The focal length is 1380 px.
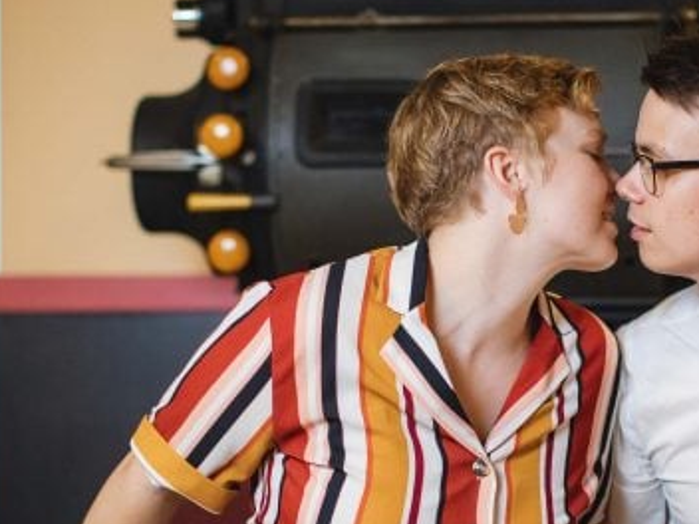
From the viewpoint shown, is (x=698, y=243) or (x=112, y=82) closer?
(x=698, y=243)

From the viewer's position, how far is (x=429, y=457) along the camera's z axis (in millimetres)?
1480

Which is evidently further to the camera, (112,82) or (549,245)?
(112,82)

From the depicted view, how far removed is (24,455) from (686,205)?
5.49 ft

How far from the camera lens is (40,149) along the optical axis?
2.89 meters

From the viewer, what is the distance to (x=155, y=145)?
2.45 m

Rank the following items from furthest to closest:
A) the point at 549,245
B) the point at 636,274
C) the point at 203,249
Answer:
1. the point at 203,249
2. the point at 636,274
3. the point at 549,245

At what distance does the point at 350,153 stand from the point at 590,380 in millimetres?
803

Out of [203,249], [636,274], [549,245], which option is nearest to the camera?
[549,245]

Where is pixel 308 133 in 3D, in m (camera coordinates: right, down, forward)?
(-0.06, -0.21, 2.29)

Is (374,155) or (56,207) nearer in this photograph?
(374,155)

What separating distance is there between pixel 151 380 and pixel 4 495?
375 mm

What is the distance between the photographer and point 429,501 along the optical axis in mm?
1466

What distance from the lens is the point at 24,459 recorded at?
9.19 ft

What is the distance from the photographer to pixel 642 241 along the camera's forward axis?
1.59m

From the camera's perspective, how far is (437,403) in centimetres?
148

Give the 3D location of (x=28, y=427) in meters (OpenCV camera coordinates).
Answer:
(-0.63, 0.33, 2.80)

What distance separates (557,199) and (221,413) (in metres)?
0.44

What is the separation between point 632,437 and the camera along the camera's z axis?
5.26 feet

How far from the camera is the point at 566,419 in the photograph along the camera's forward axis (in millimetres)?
1544

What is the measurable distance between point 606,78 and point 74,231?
3.96 feet

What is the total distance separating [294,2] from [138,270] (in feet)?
2.51

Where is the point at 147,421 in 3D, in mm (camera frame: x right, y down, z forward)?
(-218, 175, 1527)
